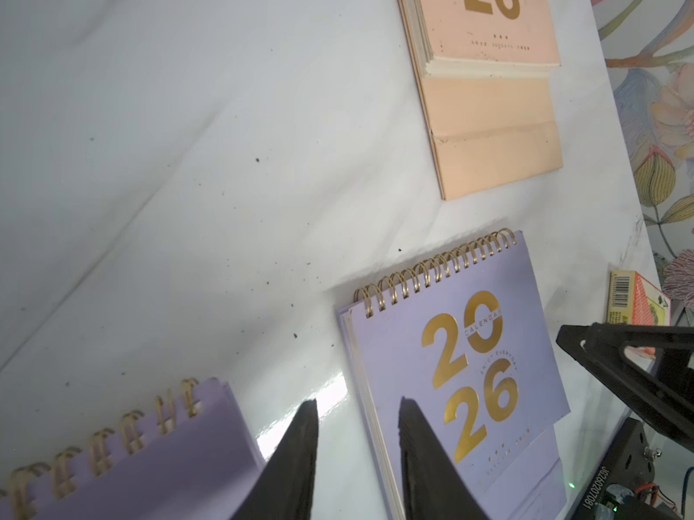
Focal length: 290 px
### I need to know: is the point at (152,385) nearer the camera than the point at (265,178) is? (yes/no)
Yes.

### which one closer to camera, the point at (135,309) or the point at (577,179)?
The point at (135,309).

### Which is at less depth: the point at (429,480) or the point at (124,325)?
The point at (429,480).

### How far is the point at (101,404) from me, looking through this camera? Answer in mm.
112 millimetres.

